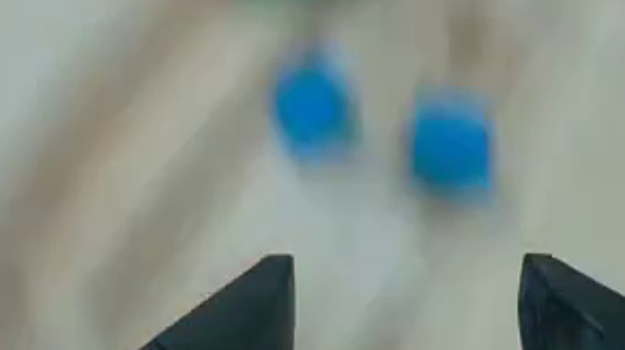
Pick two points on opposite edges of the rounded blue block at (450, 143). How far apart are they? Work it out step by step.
Actual span ~ 3.8 cm
Edge pixels: (411, 143), (490, 143)
Span in pixels = 490 - 411 = 79 px
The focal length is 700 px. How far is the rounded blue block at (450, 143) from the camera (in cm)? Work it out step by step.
Distance from the camera = focal length * actual span / span in pixels = 700 * 3.8 / 79 = 33.7 cm
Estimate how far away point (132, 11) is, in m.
0.325
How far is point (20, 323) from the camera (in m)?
0.267
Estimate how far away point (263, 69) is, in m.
0.333
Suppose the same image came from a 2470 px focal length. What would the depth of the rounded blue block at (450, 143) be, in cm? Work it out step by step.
Distance from the camera = focal length * actual span / span in pixels = 2470 * 3.8 / 79 = 118.8 cm
